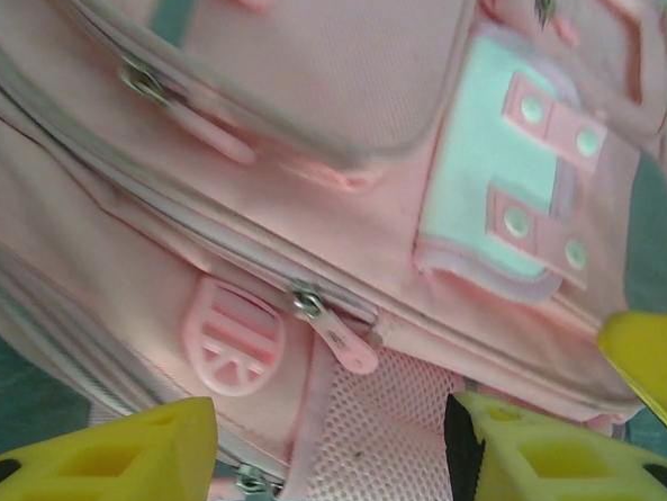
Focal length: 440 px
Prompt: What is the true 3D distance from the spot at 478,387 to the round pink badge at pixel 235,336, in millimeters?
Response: About 117 mm, straight-line.

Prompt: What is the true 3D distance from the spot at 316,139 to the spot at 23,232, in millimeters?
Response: About 87 mm, straight-line.

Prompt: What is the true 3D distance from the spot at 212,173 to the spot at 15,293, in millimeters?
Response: About 63 mm, straight-line.

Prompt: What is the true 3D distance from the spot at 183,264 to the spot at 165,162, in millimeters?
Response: About 32 mm, straight-line.

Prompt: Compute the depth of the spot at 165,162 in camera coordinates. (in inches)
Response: Estimated at 5.0 in.

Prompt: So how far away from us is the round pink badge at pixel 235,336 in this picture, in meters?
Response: Somewhere near 0.136 m.

